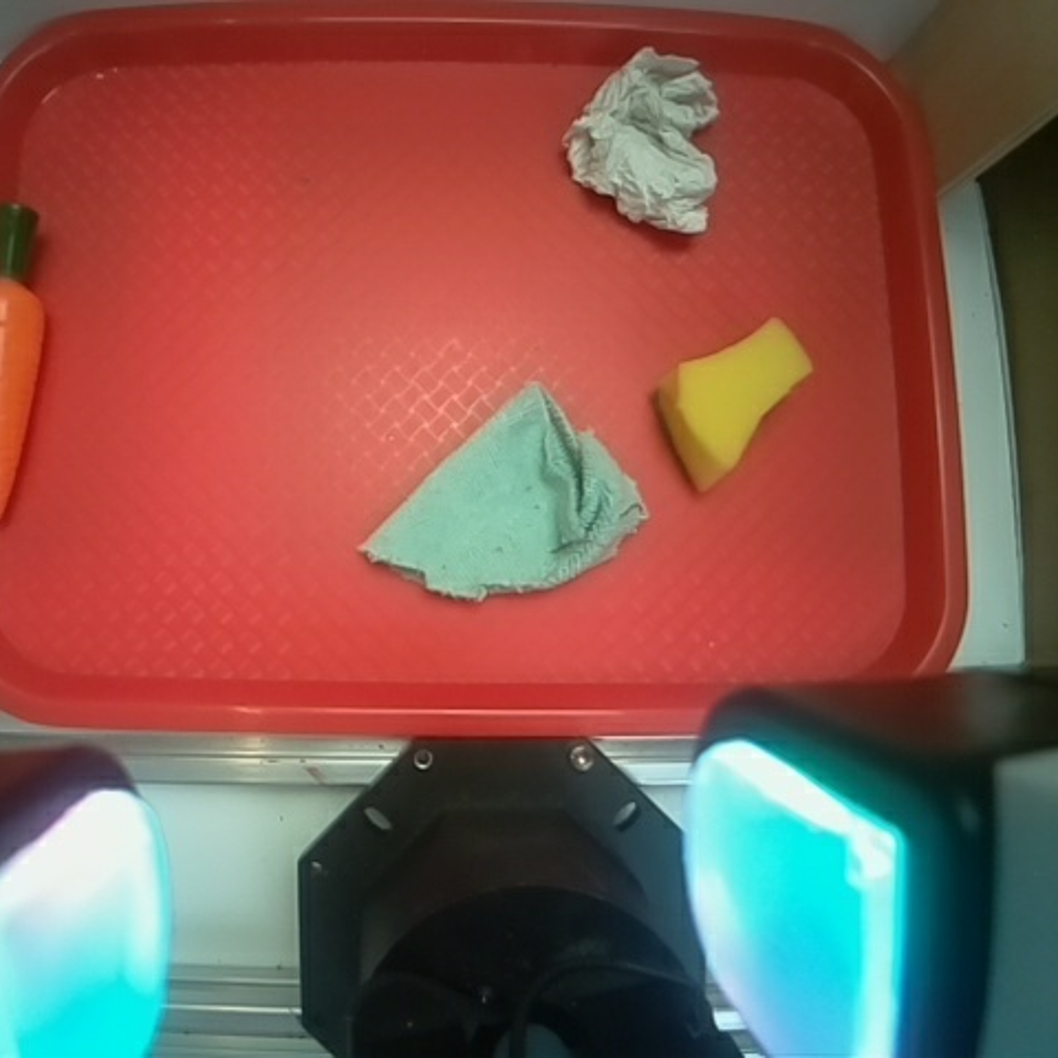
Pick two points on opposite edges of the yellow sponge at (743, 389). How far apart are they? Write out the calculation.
Physical span ≈ 6.1 cm
Edges: (671, 444), (802, 346)
Span in pixels = √((802 - 671)² + (444 - 346)²) = 164 px
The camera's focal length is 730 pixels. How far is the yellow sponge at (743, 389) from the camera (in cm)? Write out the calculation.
Distance from the camera = focal length × physical span / span in pixels = 730 × 6.1 / 164 = 27.2 cm
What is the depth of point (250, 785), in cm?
29.4
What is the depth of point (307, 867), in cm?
25.5
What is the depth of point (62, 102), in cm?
31.0
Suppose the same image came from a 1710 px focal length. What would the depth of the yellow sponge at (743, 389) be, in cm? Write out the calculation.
Distance from the camera = focal length × physical span / span in pixels = 1710 × 6.1 / 164 = 63.6 cm
